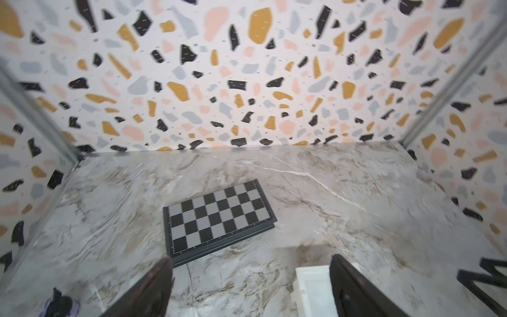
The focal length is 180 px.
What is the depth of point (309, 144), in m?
0.680
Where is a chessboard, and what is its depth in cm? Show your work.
Pixel: (214, 220)
Edges: (165, 238), (265, 198)
Size in the image = sqrt((265 - 165)^2 + (238 - 198)^2) = 108 px
Real size ≈ 24.0 cm
Distance = focal length * real size / size in the image = 180 * 24.0 / 108 = 40.0 cm
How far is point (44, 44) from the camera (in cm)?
37.3
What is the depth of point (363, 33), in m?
0.440
